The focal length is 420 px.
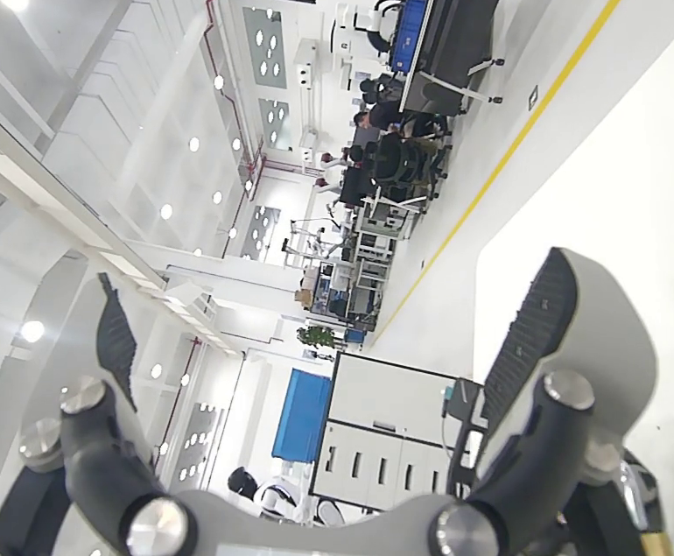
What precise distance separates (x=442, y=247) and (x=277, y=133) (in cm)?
357.6

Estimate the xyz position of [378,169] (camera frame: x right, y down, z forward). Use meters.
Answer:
(0.469, -1.208, 4.587)

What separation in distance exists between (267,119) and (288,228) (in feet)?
5.750

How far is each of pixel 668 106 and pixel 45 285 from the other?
421.6 centimetres

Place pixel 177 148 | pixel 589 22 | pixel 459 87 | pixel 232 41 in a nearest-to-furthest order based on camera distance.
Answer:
1. pixel 589 22
2. pixel 459 87
3. pixel 177 148
4. pixel 232 41

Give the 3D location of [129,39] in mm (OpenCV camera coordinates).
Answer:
(-1968, -2292, 3640)

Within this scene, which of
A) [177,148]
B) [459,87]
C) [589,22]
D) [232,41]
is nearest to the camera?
[589,22]

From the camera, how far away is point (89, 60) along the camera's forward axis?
11.721 feet

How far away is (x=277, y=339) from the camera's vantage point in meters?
6.288

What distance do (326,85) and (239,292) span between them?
3.276 meters

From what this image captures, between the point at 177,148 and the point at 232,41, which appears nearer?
the point at 177,148

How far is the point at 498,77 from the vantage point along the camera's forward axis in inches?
129.18

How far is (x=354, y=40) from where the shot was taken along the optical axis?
4038 mm

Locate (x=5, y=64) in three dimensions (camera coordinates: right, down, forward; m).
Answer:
(-2.580, -1.674, 2.840)

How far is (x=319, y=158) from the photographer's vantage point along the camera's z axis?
20.767 feet

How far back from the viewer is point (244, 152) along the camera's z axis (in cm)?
640.3

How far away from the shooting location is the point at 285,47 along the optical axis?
5738mm

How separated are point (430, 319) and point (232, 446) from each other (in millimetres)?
3729

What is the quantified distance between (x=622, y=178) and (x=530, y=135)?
2.421 m

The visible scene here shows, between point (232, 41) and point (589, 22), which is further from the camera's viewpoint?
point (232, 41)

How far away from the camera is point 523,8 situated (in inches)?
116.07

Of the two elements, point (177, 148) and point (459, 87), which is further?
point (177, 148)

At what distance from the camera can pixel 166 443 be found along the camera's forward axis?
597.1 centimetres
